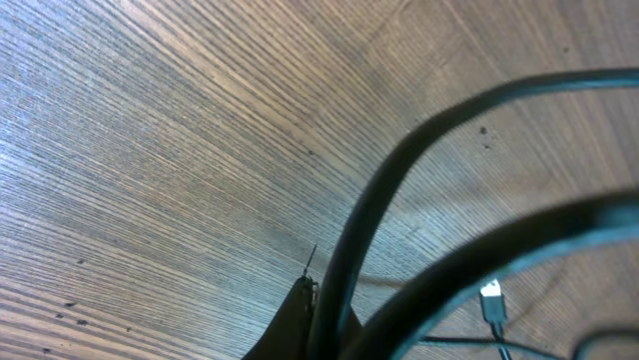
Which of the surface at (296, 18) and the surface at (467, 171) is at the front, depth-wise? That would be the surface at (296, 18).
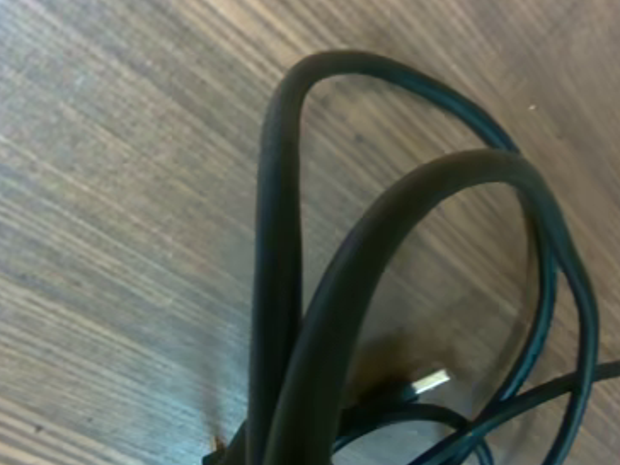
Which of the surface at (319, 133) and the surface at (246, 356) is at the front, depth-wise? That would be the surface at (319, 133).
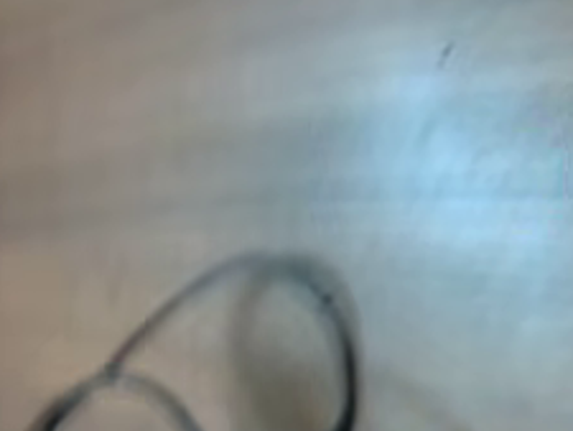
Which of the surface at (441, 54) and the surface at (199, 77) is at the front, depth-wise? That would be the surface at (441, 54).
